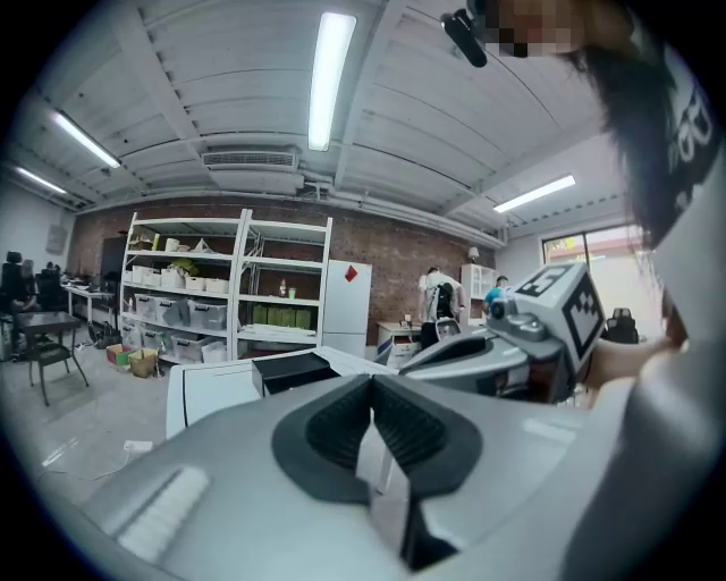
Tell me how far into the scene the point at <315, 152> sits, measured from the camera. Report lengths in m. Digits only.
1.83
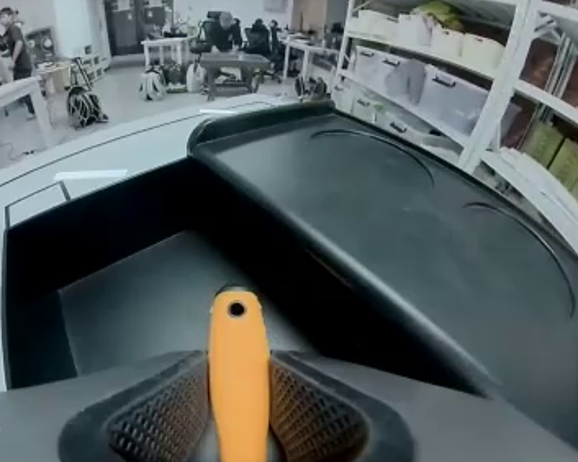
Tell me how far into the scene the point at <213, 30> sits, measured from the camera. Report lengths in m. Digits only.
3.14
